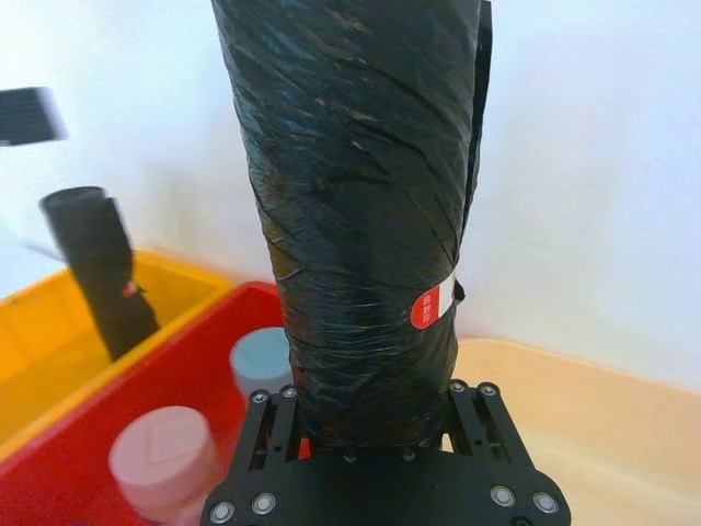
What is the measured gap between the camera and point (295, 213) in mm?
89

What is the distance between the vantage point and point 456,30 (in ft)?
0.257

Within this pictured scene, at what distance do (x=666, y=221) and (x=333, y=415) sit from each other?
202 millimetres

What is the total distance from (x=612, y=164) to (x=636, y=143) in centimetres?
1.4

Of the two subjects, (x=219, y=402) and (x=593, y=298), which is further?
(x=219, y=402)

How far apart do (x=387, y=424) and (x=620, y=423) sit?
8.79 inches

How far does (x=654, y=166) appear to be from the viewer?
208mm

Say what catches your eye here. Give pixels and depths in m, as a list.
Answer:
- bag (362, 219): 0.087 m

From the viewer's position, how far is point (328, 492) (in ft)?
0.331

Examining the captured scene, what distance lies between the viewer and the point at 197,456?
216 mm

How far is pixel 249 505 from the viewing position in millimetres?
98

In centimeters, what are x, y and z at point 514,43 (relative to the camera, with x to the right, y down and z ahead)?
(8.2, -11.2, 21.7)

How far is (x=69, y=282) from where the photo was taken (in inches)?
15.52

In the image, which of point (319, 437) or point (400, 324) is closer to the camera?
point (400, 324)

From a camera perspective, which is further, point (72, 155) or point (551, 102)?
point (72, 155)

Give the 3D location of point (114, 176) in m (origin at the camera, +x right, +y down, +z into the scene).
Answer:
(-0.258, -0.094, 0.463)

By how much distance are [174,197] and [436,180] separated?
403mm

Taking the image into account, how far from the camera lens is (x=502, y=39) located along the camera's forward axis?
21.9cm
